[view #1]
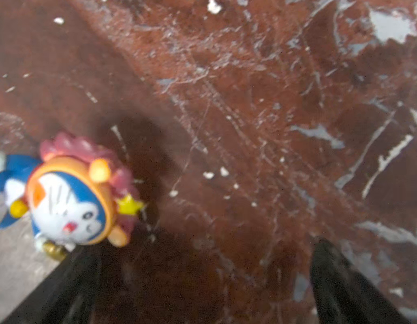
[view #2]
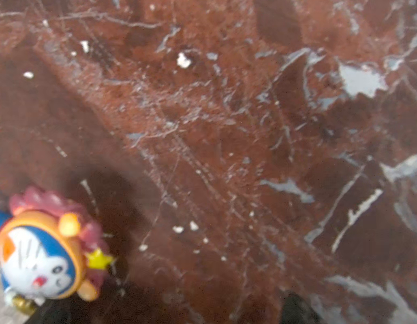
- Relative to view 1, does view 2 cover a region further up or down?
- up
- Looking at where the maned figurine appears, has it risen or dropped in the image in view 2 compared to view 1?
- dropped
